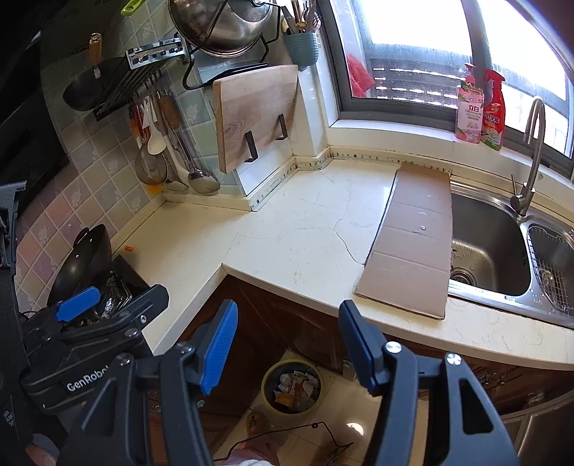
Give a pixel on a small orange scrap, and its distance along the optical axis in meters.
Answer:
(128, 247), 0.669 meters

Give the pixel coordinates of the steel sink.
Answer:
(488,244)

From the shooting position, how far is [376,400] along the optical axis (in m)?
0.745

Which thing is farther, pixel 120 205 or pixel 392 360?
pixel 120 205

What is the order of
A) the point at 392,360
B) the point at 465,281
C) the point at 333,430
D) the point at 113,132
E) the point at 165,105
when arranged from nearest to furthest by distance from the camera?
1. the point at 392,360
2. the point at 165,105
3. the point at 465,281
4. the point at 113,132
5. the point at 333,430

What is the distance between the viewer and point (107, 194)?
626 mm

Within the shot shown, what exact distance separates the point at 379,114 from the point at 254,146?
0.497 metres

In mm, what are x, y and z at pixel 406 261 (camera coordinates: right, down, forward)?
(222, 29, 366)

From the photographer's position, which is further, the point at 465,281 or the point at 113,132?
the point at 113,132

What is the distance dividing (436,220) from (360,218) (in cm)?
18.4

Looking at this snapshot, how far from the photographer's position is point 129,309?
0.332ft

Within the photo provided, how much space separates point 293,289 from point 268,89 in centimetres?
45.8

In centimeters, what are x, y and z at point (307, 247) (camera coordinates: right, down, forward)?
(4.5, 0.3, 46.3)

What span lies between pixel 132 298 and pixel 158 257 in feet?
0.499

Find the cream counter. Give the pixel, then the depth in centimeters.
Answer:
(287, 233), 50.9 centimeters

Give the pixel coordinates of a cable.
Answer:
(329, 433)

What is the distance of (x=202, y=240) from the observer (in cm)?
57.4

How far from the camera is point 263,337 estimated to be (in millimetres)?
787

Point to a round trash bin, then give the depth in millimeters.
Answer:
(266, 389), 729 millimeters

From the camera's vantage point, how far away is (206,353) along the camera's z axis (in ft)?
0.253

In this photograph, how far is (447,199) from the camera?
452 mm

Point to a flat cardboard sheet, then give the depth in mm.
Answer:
(413, 240), 395 mm

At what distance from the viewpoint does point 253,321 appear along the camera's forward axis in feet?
2.298
